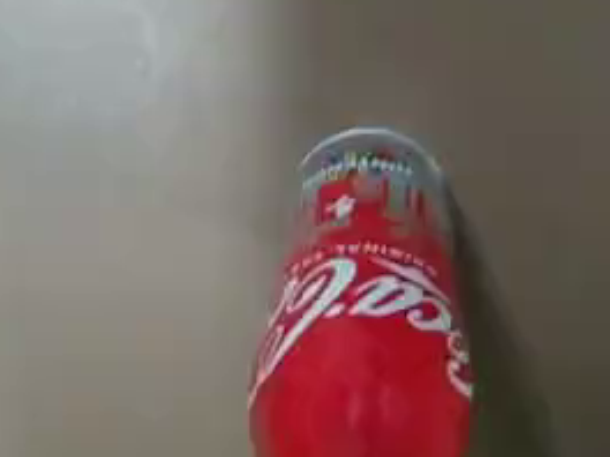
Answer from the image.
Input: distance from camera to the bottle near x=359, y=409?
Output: Its depth is about 0.184 metres.
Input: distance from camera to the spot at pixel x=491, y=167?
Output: Its depth is about 0.293 metres.
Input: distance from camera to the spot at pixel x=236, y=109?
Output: Its depth is about 0.292 metres.
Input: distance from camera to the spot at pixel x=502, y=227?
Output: Its depth is about 0.303 metres.
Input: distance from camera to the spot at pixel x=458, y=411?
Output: Its depth is about 0.200 metres.
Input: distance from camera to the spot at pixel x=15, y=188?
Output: Its depth is about 0.313 metres.
